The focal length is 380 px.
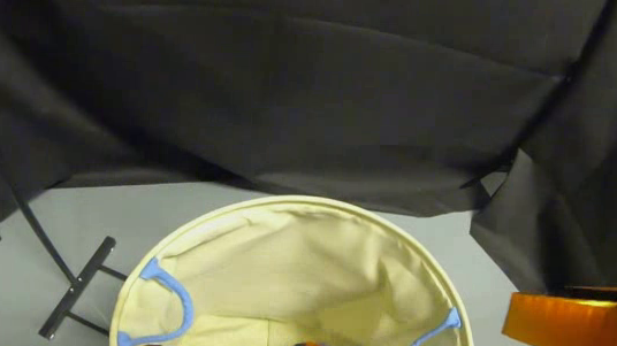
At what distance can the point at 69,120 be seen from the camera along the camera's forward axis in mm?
657

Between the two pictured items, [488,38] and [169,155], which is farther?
[169,155]

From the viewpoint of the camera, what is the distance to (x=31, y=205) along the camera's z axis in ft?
2.816

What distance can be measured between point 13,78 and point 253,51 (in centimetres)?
49.8

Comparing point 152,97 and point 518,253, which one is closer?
point 152,97

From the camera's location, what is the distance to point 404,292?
0.454 m

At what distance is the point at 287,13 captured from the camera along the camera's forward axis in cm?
56.5

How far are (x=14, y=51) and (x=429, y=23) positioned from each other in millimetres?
796

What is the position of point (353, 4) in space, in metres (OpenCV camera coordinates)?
(0.091, -0.326, 0.570)

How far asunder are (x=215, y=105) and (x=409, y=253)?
473 millimetres

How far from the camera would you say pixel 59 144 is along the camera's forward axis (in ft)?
2.306

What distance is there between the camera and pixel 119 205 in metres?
0.923

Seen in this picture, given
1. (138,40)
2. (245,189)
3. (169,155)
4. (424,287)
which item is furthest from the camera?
(245,189)

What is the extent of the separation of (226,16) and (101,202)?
703mm

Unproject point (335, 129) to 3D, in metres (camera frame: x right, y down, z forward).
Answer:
(0.061, -0.107, 0.794)

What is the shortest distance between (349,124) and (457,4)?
372 mm

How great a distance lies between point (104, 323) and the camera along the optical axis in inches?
27.97

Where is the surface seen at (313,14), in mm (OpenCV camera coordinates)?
(20, -305, 575)

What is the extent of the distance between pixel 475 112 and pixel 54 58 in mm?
924

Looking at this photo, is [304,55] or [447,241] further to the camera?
[447,241]

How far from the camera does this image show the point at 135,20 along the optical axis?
51.7 cm

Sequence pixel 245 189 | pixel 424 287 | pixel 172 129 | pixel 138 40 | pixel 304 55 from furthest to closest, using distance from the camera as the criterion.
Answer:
pixel 245 189, pixel 172 129, pixel 304 55, pixel 138 40, pixel 424 287

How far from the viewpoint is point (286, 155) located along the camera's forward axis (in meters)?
0.833
